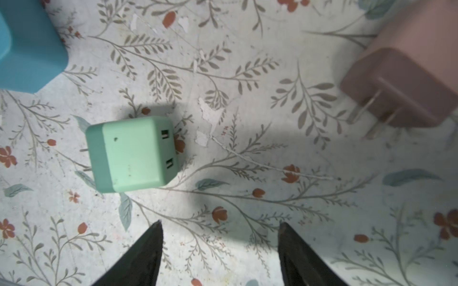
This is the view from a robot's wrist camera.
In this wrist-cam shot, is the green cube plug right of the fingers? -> No.
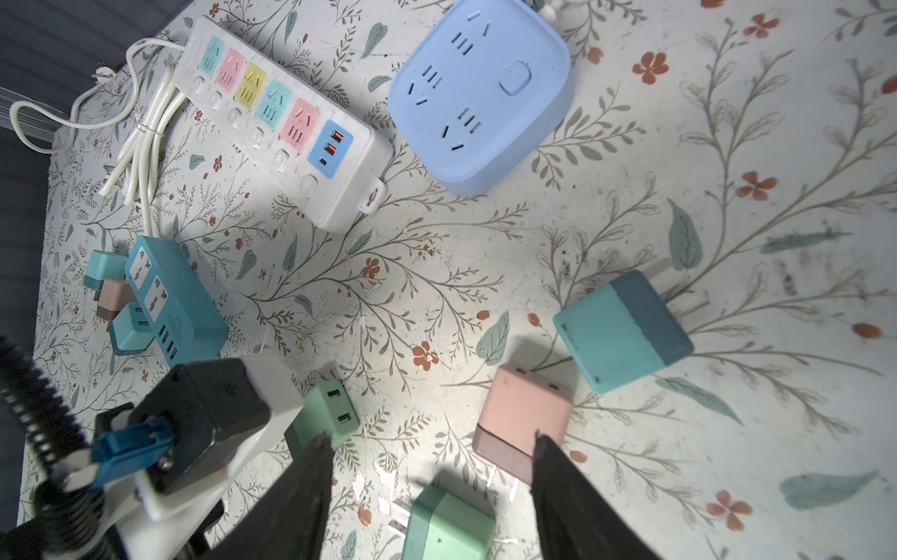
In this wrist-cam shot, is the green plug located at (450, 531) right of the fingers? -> Yes.
